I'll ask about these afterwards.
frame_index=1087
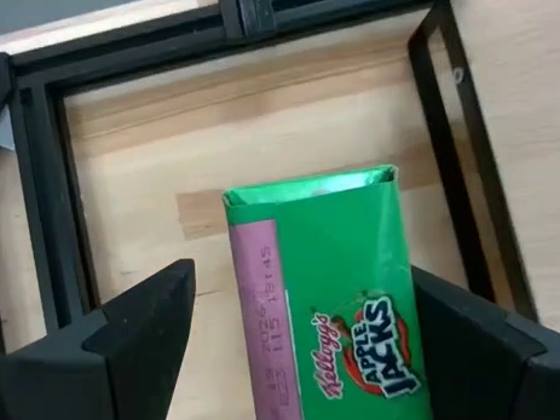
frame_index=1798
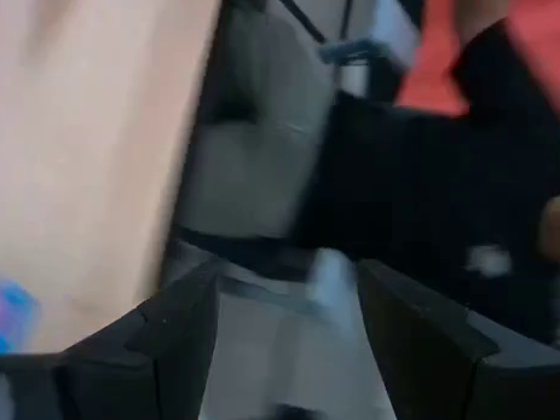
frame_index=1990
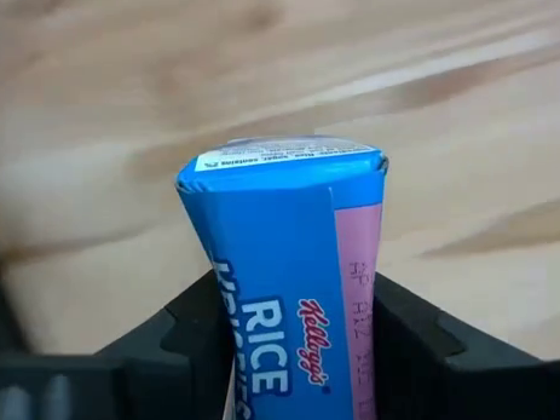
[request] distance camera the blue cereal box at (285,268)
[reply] Somewhere near 69 millimeters.
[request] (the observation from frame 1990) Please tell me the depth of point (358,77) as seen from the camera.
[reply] Roughly 225 millimeters from the viewpoint.
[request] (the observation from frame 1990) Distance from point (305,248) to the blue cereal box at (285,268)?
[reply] Around 5 millimeters.
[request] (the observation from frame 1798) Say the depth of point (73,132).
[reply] Roughly 255 millimeters from the viewpoint.
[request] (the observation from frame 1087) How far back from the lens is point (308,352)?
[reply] It's 82 millimeters away.
